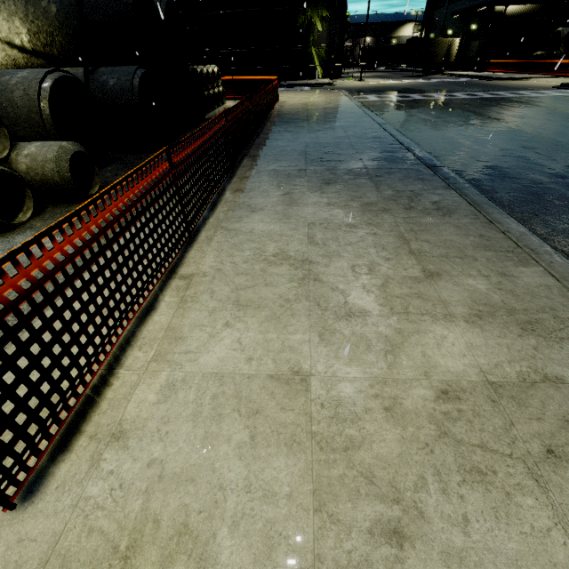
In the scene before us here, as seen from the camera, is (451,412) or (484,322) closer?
(451,412)

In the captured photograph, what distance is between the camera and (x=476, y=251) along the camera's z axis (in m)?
3.34

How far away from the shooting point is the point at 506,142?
840cm

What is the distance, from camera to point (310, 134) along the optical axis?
8.78m

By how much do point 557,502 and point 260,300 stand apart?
2.31m

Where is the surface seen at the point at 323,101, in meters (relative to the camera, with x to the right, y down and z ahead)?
(2.10, -9.94, 15.48)

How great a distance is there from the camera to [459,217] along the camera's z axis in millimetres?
4043

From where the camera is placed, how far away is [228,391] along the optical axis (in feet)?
6.57

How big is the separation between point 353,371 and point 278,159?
5.83 m

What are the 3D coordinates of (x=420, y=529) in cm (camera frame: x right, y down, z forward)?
(67, 120, 139)

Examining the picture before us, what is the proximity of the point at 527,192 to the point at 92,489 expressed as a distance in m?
7.40

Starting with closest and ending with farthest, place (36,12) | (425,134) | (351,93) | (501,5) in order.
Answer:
(36,12) < (425,134) < (351,93) < (501,5)

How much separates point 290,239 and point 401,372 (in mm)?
2161

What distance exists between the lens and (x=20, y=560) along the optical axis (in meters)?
1.34

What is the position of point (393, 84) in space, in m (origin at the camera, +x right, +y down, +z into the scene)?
(10.59, -19.49, 27.66)

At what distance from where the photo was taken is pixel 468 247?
11.2 feet

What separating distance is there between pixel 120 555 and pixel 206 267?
7.87 ft

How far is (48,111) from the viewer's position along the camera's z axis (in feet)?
18.1

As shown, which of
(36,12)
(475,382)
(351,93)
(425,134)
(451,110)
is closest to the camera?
(475,382)

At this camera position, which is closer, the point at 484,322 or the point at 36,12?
the point at 484,322

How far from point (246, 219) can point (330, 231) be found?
4.12 feet

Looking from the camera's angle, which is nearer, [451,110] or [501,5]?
[451,110]

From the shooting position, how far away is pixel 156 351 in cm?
230
